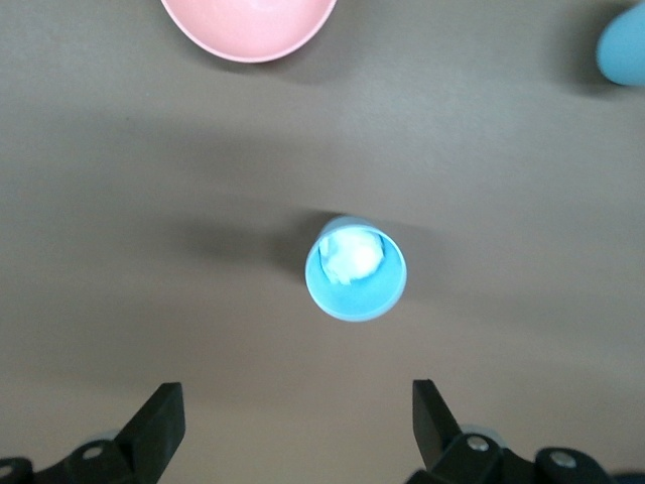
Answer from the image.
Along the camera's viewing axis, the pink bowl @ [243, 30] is 30.0 cm out.
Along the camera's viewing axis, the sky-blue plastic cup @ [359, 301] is 33.0 cm out.
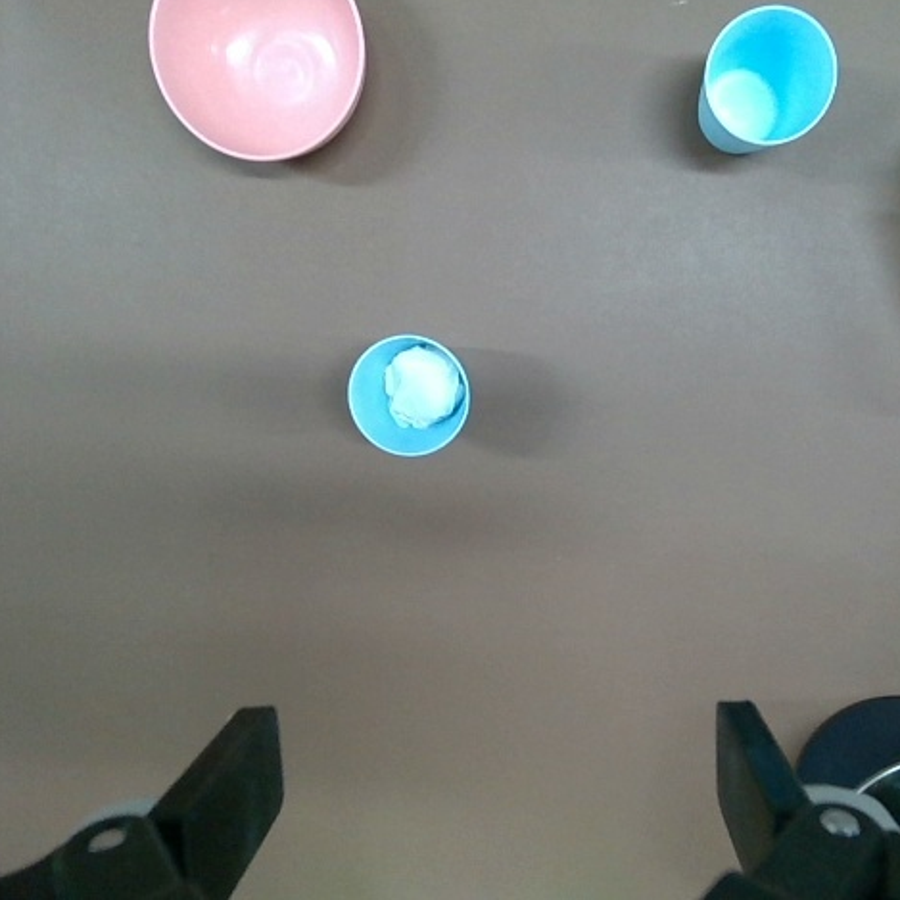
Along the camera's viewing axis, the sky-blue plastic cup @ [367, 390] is 50.5 cm out.
